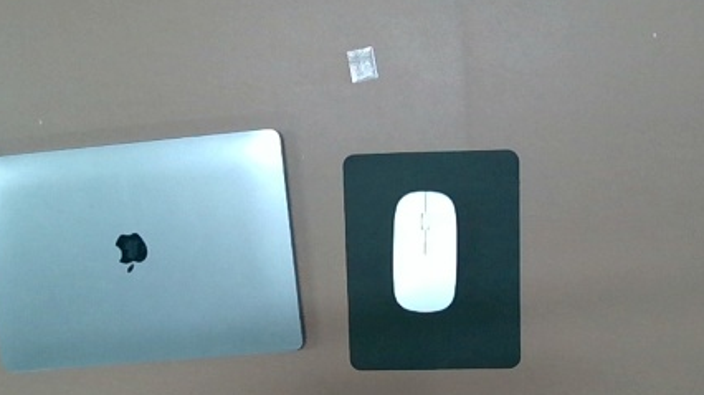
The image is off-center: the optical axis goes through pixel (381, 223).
What is the position of the white mouse expressed in the camera frame? Axes: x right, y down, z forward. Answer in inches.
[1.7, -0.2, 23.6]
If the camera's axes are x right, y down, z forward, what are the coordinates of the small white scrap relative to the camera, in inches?
[-0.8, -5.9, 23.3]
